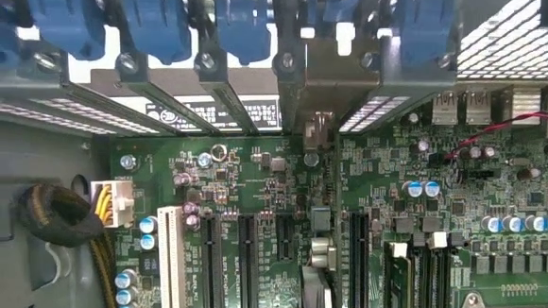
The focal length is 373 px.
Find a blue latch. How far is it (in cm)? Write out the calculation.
Position in the image: (151, 23)
Edge pixels: (130, 29), (186, 17)
Size in pixels = √((186 - 130)² + (29 - 17)²) = 57 px
Real size ≈ 1.3 cm
Distance = focal length × real size / size in pixels = 373 × 1.3 / 57 = 8.5 cm
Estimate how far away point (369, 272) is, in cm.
21.0
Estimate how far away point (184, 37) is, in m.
0.087
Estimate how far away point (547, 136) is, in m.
0.180
